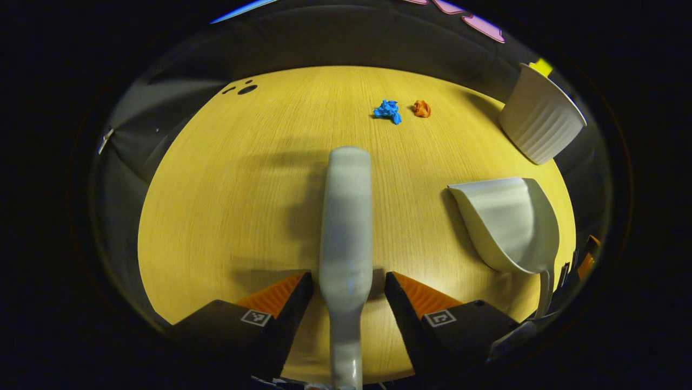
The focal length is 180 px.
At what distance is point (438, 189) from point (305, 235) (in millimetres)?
161

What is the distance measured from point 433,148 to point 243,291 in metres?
0.311

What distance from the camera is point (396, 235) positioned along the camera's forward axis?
0.163 metres

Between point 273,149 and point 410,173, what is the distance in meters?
0.176

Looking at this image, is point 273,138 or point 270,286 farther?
point 273,138

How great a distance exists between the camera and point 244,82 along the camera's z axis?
1.067 ft

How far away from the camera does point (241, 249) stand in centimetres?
15.0

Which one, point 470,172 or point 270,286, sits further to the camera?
point 470,172

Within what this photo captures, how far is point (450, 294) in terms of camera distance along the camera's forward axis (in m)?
0.130

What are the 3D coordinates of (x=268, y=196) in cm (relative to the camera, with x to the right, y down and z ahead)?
(-8.4, -0.2, 17.7)

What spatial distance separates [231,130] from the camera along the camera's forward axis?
229mm

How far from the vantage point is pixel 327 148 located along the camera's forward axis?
20.7cm

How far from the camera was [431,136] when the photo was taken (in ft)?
0.738

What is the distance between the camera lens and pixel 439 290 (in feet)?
0.440

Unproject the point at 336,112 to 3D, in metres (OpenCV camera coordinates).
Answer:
(-0.014, -0.153, 0.241)

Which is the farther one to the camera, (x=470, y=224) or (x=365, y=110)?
(x=365, y=110)

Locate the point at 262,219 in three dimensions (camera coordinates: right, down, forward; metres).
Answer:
(-0.087, 0.025, 0.166)

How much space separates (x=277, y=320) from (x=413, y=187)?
0.623 feet

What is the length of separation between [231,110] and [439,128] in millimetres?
402

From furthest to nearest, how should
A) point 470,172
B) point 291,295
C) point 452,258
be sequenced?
point 470,172, point 452,258, point 291,295

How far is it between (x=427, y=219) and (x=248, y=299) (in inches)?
7.19

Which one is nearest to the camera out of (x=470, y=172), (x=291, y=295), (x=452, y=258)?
(x=291, y=295)

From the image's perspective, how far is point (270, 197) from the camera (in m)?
0.177
